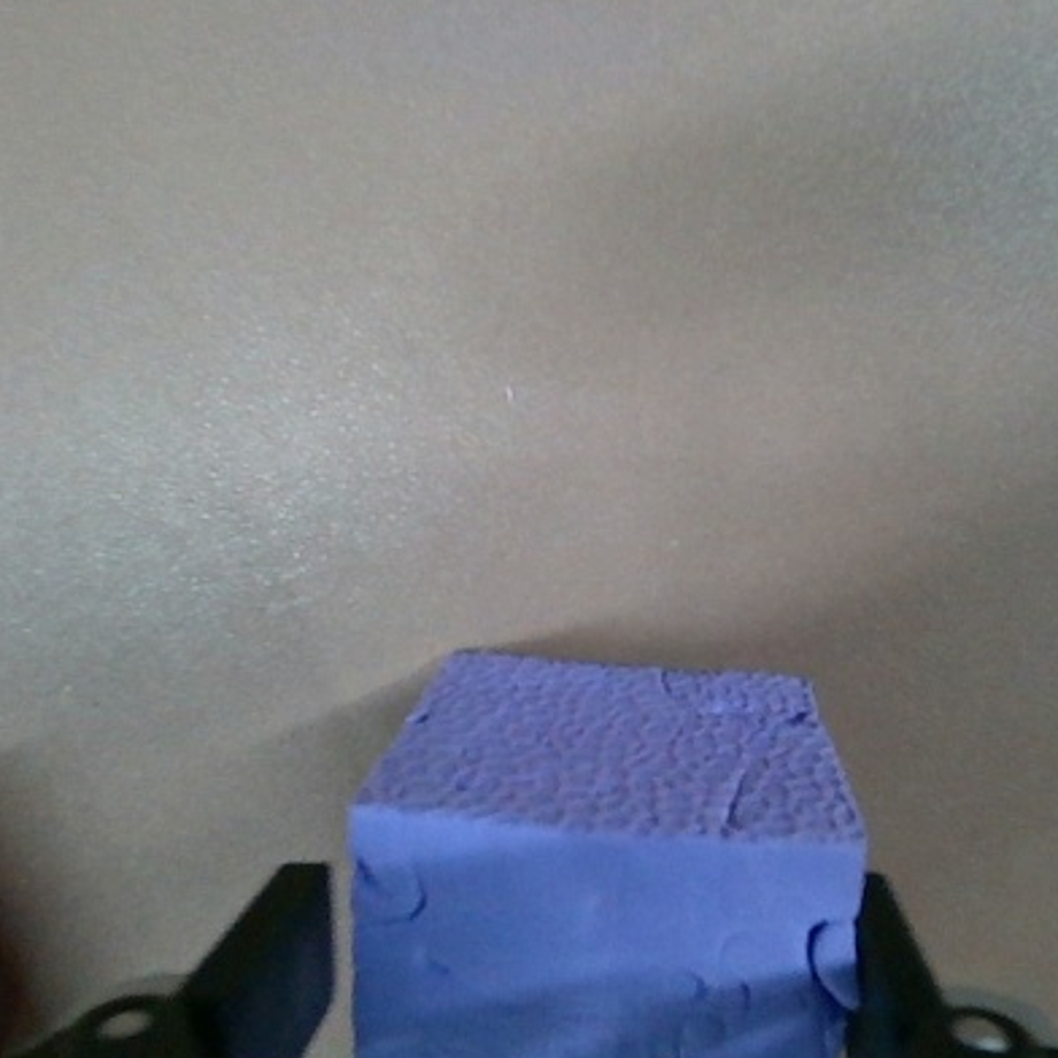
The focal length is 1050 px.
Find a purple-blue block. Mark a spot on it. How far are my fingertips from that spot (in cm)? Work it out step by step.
Where the fingertips would meet: at (582, 938), depth: about 16.4 cm
Purple-blue block: at (614, 856), depth: about 12.2 cm
Ahead = object depth - fingertip depth = 12.2 - 16.4 = -4.2 cm
Right of the fingertips: about 0.6 cm
Down from the fingertips: about -2.6 cm
Total distance = sqrt(ahead^2 + right^2 + down^2) = sqrt((-4.2)^2 + 0.6^2 + (-2.6)^2) = 5.0 cm
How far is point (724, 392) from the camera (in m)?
0.17
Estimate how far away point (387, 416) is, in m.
0.17
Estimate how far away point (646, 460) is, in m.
0.17
